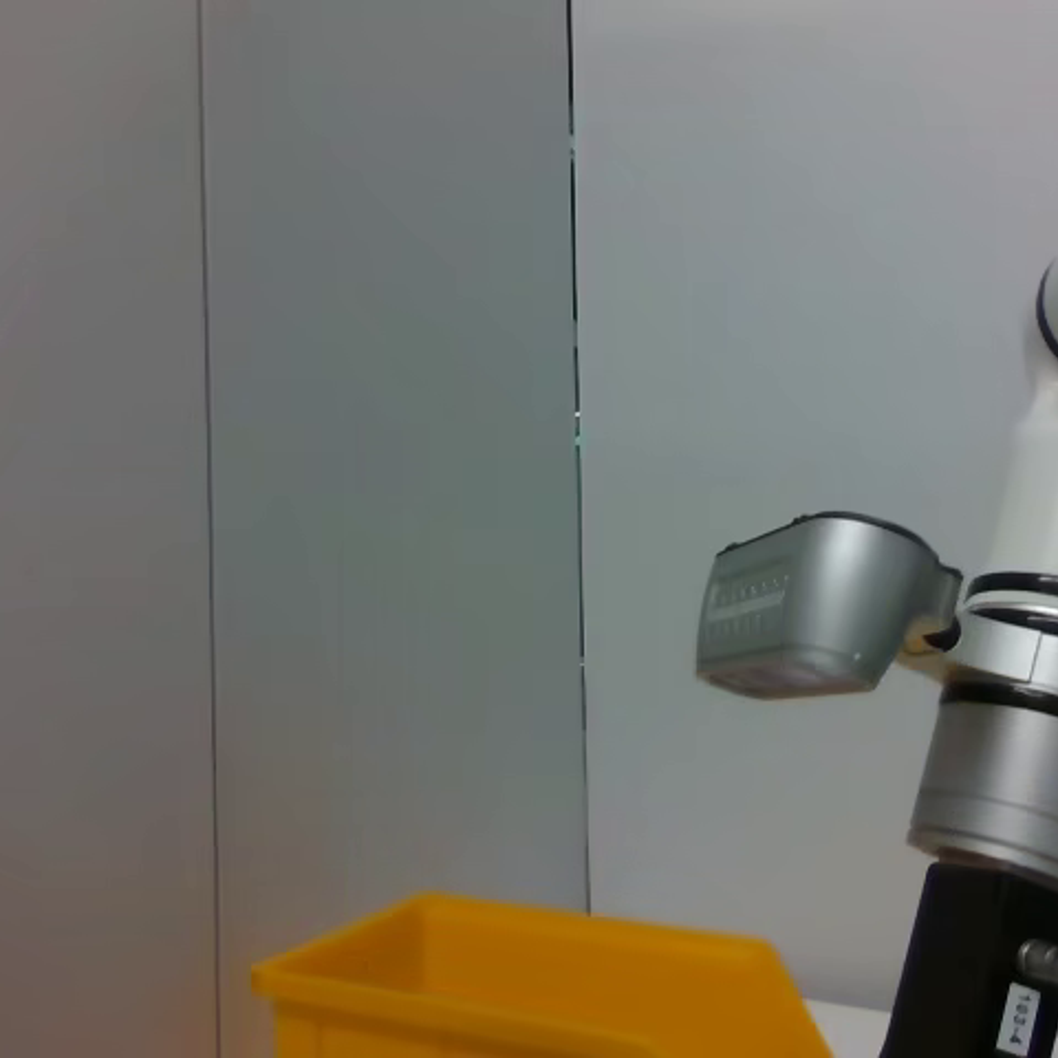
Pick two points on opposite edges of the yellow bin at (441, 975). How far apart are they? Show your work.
Actual size: about 23.0 cm
Edges: (254, 976), (785, 976)
Apparent size = 785 - 254 = 531 px
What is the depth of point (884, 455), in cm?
88.6
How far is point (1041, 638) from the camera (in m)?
0.434
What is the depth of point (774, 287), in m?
0.917
